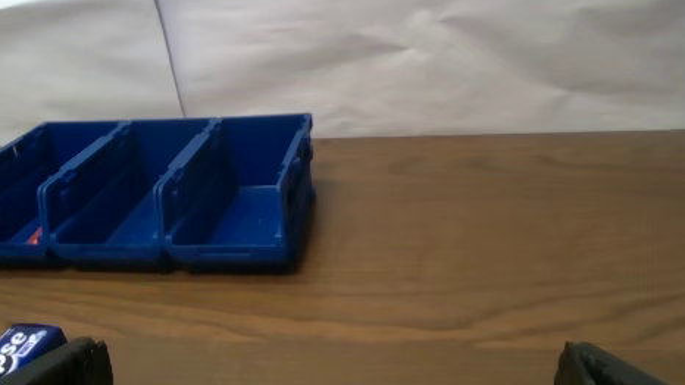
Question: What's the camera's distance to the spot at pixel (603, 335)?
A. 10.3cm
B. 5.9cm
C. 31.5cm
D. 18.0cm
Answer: C

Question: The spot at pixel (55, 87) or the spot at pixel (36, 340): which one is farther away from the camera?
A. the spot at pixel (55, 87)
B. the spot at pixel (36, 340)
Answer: A

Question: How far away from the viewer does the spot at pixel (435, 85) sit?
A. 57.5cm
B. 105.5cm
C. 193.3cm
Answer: A

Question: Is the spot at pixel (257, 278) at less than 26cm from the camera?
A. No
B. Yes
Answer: A

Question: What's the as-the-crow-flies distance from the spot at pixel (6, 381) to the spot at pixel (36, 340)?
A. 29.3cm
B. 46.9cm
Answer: A

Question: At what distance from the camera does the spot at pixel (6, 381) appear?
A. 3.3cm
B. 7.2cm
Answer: B

